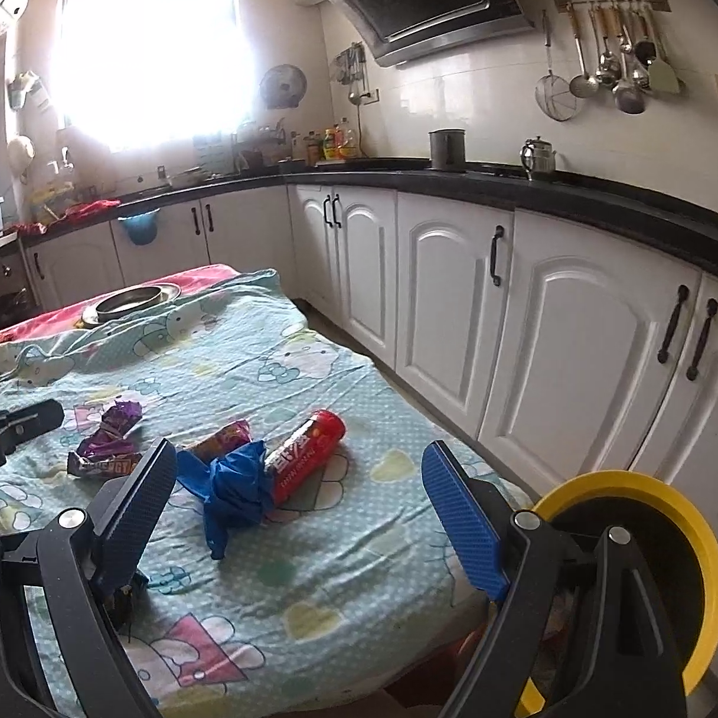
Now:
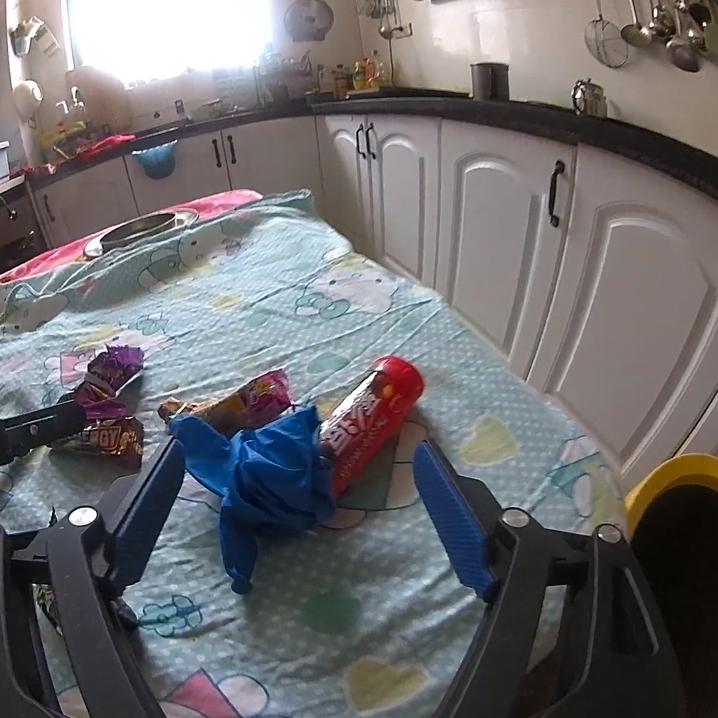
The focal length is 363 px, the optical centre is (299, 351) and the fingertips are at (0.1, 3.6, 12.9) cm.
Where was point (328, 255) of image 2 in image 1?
[285, 331]
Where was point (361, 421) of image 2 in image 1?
[295, 452]
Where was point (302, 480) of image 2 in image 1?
[252, 482]
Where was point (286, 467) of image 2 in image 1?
[243, 474]
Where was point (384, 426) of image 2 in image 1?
[312, 455]
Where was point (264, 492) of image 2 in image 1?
[230, 491]
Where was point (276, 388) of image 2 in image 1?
[241, 432]
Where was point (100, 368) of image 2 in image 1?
[111, 418]
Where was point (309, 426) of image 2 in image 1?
[258, 451]
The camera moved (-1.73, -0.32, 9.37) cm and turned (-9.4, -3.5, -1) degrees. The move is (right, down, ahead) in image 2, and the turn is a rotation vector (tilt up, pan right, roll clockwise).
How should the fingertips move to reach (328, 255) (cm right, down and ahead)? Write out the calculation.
Same point in image 1: (285, 331)
Lens distortion: small
Corrected for the turn = (285, 331) rotated by (9.4, 3.5, 1) degrees = (308, 270)
Shift in x = 308 - 328 = -20 px
Pixels from centre = 308 - 299 = 9 px
Depth = (focal length × move right - pixels from centre × move ahead) / shift = (363 × (-1.73) - 9 × 9.37) / (-20) = (-627.99 - 84.33) / (-20) = -712.32 / (-20) = 35.6 cm
Right of the camera ≈ 2.8 cm
Down from the camera ≈ -9.6 cm
From the fingertips = (right, down, depth) - fingertips = (2.8, -9.6, 35.6) - (0.1, 3.6, 12.9) = (2.7, -13.2, 22.7) cm
Would the fingertips close on that exact spot? no
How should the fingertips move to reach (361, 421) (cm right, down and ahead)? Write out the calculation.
Same point in image 1: (295, 452)
Lens distortion: small
Corrected for the turn = (295, 452) rotated by (9.4, 3.5, 1) degrees = (316, 390)
Shift in x = 316 - 361 = -45 px
Pixels from centre = 316 - 299 = 17 px
Depth = (focal length × move right - pixels from centre × move ahead) / shift = (363 × (-1.73) - 17 × 9.37) / (-45) = (-627.99 - 159.29) / (-45) = -787.28 / (-45) = 17.5 cm
Right of the camera = (x - centre x) × depth / focal length = (361 - 299) × 17.5 / 363 = 3.0 cm
Down from the camera = (y - centre y) × depth / focal length = (421 - 351) × 17.5 / 363 = 3.4 cm
From the fingertips = (right, down, depth) - fingertips = (3.0, 3.4, 17.5) - (0.1, 3.6, 12.9) = (2.9, -0.2, 4.6) cm
Would the fingertips close on that exact spot? no
